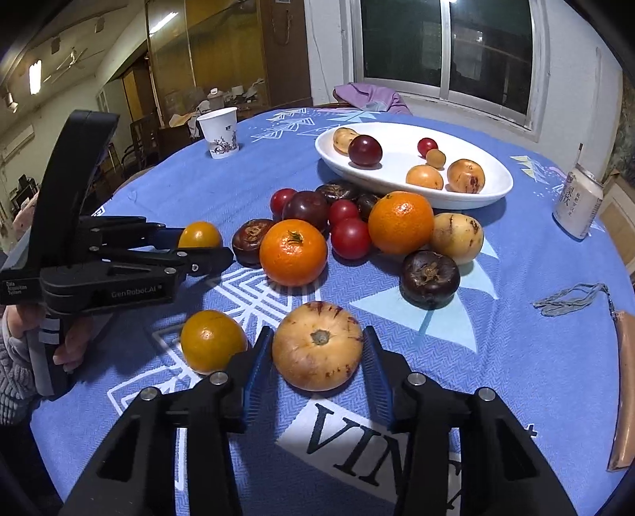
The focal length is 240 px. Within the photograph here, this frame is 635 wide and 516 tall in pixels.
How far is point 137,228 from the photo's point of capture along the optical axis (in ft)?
0.513

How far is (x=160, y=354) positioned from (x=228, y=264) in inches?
3.41

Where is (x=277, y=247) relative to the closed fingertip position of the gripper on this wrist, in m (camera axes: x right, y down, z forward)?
(-0.026, -0.051, 0.017)

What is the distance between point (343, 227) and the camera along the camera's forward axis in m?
0.173

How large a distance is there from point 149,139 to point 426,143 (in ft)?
6.485

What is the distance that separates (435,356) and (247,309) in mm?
124

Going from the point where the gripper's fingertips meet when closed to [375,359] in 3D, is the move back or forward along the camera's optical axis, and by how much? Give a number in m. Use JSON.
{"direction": "back", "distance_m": 0.035}

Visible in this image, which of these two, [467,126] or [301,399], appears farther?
[467,126]

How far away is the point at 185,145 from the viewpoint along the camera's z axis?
127.0cm

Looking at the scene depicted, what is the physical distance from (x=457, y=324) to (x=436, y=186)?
134 millimetres

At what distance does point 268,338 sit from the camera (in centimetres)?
11.2

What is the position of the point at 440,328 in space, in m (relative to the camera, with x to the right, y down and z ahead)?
(0.076, 0.036, 0.137)

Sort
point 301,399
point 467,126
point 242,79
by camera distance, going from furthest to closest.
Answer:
point 242,79 → point 467,126 → point 301,399

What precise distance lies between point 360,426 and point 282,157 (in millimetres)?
349

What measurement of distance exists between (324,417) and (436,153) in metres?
0.311

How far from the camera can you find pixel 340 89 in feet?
3.177

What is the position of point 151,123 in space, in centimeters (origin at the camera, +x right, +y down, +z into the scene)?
(-124.9, -109.2, 124.2)

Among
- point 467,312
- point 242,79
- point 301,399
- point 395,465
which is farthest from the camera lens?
point 242,79

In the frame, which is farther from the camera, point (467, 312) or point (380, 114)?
point (380, 114)

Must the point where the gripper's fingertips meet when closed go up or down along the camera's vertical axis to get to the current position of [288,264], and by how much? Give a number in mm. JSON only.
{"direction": "up", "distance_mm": 40}

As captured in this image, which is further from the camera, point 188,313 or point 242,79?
point 242,79

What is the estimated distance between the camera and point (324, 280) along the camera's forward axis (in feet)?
0.568

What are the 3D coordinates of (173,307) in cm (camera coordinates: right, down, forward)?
(-11.1, 2.8, 16.2)

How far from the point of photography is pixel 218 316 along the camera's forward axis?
0.392 ft

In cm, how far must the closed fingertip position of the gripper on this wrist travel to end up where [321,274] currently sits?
5.9

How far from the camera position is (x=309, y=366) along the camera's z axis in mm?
102

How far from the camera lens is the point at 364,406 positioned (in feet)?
0.364
